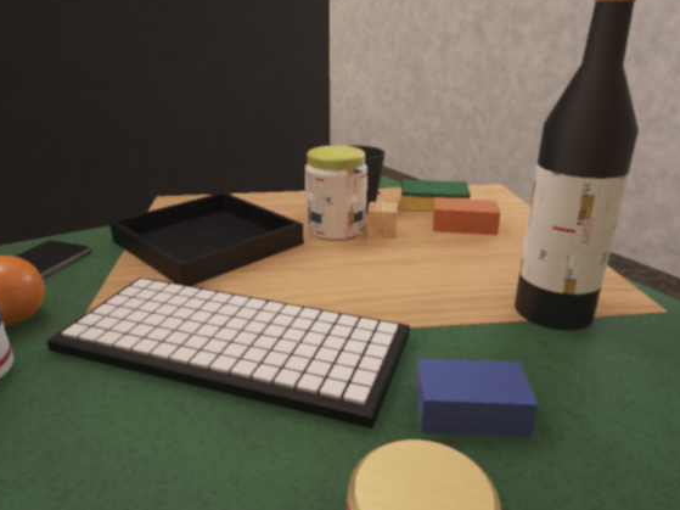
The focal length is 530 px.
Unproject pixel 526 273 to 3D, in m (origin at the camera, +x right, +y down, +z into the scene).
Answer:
(0.180, 0.018, 0.516)

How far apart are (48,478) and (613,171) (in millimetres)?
484

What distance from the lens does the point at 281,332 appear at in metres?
0.473

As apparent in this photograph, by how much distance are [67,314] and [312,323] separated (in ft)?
0.835

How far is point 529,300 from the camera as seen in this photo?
518mm

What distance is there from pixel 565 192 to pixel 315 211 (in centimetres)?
32.2

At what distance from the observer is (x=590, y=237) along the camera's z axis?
1.538ft

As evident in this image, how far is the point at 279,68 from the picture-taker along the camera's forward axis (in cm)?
102.8

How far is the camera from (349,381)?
0.416 meters

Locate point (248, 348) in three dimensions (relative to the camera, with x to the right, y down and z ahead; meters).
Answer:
(-0.079, 0.081, 0.456)

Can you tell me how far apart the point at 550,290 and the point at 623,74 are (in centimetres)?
19.3

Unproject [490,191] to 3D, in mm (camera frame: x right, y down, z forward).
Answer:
(253, -106, 895)

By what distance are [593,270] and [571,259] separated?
25mm

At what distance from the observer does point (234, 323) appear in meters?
0.488

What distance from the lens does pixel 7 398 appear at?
41.8cm

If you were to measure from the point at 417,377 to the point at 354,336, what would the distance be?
7.5 centimetres

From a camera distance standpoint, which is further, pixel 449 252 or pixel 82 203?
pixel 82 203

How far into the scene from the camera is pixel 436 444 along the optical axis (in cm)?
32.9

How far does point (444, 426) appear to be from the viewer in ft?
1.258
